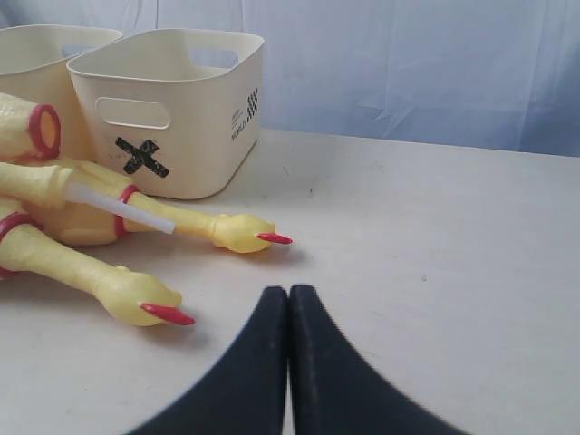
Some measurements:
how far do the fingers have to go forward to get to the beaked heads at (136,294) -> ~17.5 centimeters
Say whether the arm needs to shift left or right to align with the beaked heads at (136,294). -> left
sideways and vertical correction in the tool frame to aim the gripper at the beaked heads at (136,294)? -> left by 10.6 centimeters, then down by 10.4 centimeters
